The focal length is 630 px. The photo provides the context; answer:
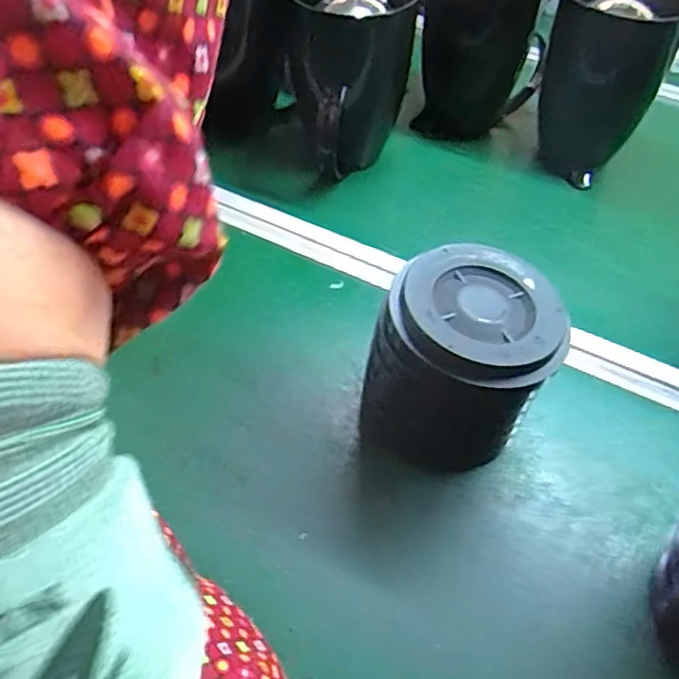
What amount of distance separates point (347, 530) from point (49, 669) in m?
0.350

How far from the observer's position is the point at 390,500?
46.2 cm

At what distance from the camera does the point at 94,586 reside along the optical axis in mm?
120

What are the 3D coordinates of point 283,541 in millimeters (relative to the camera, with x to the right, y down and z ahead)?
(-38, 137, 434)

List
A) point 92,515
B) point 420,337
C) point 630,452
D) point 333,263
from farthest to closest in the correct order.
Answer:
point 333,263 → point 630,452 → point 420,337 → point 92,515

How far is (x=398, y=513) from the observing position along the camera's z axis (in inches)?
17.96

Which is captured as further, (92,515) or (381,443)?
(381,443)

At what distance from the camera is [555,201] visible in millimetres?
708

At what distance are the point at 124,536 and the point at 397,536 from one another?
13.37 inches

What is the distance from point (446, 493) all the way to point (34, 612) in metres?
0.384

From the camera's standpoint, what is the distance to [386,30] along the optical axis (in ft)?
1.970

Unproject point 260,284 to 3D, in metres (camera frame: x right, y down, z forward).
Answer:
(-0.073, -0.050, 0.585)

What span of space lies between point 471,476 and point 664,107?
0.684m

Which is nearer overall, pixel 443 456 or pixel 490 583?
pixel 490 583

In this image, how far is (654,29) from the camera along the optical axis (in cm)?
64.0

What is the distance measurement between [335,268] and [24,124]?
0.492 metres

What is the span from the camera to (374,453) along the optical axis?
48.4 centimetres

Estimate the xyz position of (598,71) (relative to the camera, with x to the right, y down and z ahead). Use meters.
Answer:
(0.309, -0.319, 0.745)

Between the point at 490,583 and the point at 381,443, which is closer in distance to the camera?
the point at 490,583

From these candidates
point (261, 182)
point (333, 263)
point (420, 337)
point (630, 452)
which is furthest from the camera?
point (261, 182)

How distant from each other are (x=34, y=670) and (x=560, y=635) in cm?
38.2

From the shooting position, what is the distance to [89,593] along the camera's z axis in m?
0.119

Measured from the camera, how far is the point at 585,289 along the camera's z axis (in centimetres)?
65.8
